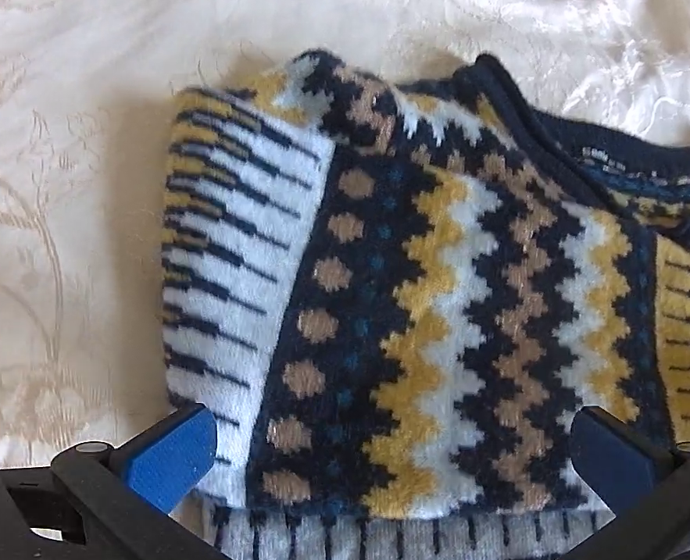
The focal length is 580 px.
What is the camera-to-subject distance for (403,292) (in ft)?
0.639

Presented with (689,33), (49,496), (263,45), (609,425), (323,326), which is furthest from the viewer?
(689,33)

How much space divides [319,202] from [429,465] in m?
0.096

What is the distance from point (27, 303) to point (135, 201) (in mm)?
54

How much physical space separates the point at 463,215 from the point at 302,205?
2.34 inches

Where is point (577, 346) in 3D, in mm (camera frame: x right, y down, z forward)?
(85, 25, 200)

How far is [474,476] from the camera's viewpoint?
17.0 cm

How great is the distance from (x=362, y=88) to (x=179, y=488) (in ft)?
0.537

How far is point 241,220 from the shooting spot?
189 mm

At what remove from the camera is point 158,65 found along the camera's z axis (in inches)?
9.16

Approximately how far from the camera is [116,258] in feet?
0.614

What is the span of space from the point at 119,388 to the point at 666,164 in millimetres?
287

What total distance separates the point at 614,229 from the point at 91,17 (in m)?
0.257

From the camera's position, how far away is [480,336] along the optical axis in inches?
7.65

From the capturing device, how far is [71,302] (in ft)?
0.577

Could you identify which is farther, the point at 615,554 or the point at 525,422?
the point at 525,422

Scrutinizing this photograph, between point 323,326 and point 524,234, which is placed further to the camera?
point 524,234

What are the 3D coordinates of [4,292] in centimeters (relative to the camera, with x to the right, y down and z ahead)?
(-11.5, 0.4, 17.0)

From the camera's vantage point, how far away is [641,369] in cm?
20.1

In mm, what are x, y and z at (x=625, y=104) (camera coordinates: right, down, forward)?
(161, -102, 297)

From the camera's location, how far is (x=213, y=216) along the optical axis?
18.7cm

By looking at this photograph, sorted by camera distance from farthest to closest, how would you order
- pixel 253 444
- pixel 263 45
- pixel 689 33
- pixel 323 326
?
pixel 689 33 → pixel 263 45 → pixel 323 326 → pixel 253 444
